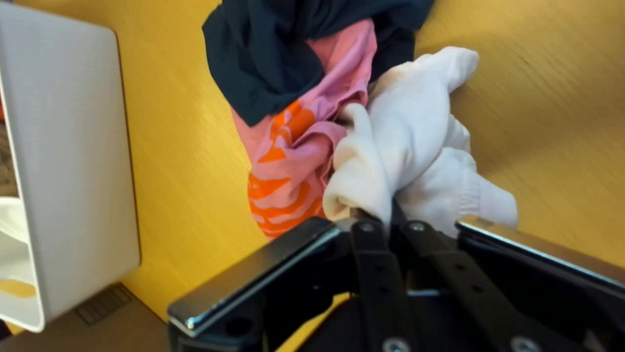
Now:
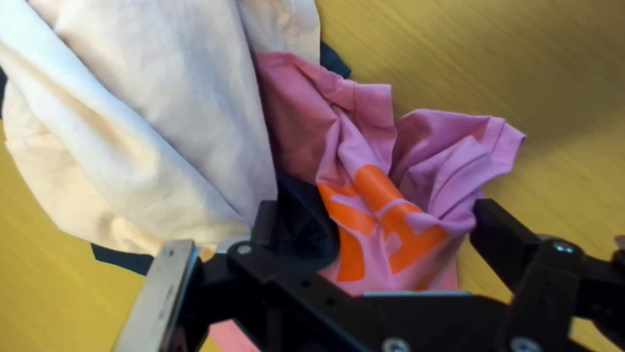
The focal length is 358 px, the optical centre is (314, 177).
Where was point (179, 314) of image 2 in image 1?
on the gripper
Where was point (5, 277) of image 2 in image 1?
[163, 132]
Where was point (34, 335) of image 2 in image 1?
[176, 180]
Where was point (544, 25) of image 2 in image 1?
out of view
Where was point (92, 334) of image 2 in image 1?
[223, 176]
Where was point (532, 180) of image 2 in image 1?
[592, 33]
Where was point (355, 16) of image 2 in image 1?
out of view
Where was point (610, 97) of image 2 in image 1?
out of view
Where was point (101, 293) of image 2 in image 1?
[237, 141]
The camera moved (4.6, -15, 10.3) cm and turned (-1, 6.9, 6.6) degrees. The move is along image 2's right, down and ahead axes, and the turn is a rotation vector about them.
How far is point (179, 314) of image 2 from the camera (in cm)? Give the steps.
In image 1: it moves with the camera, so can't triangulate
Depth by eye ≈ 8.6 cm
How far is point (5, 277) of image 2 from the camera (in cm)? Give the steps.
In image 1: (163, 132)
Lens distortion: small
Without the rotation = (163, 132) rotated by (1, -6.9, -6.6) degrees = (104, 144)
Disparity in y = 144 − 277 = -133 px
Pixels from centre = 144 − 177 = -33 px
Depth = (focal length × move down − pixels from centre × move ahead) ÷ disparity = (358 × (-15) − (-33) × 10.3) ÷ (-133) = (-5370 − (-339.9)) ÷ (-133) = -5030.1 ÷ (-133) = 37.8 cm
